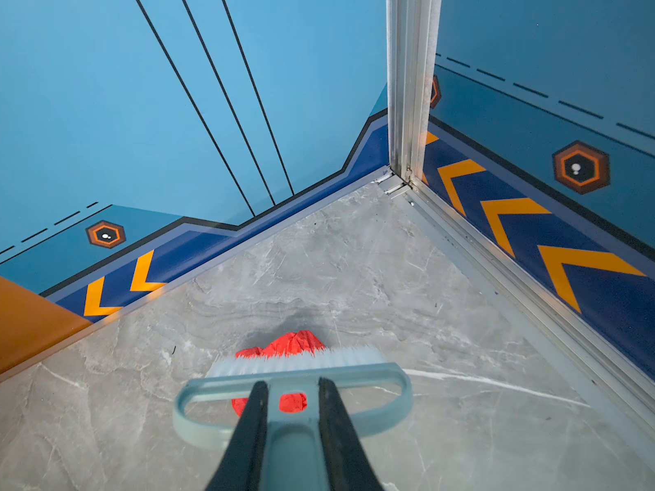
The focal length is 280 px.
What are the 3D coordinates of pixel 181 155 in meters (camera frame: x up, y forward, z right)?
(0.107, 0.327, -0.185)

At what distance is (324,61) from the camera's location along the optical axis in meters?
0.339

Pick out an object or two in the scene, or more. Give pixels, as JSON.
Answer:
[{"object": "brush", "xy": [293, 373]}]

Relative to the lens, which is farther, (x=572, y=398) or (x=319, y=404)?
(x=572, y=398)

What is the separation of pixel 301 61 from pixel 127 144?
0.224 metres

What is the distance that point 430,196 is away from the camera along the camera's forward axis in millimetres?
480

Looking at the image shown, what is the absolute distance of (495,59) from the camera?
11.53 inches

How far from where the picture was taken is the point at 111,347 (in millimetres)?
371

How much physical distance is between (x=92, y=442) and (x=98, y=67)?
39.5 centimetres

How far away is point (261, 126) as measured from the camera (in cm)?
35.3

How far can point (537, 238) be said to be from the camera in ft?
1.159

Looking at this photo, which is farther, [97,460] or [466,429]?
[97,460]

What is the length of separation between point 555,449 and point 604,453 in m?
0.032

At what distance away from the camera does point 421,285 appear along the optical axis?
34.9 centimetres

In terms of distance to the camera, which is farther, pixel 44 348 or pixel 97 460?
pixel 44 348

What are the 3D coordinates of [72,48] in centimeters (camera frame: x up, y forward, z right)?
(16.9, 21.9, -23.3)

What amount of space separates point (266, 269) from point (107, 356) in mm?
256

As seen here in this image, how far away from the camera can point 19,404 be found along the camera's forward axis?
0.346 meters
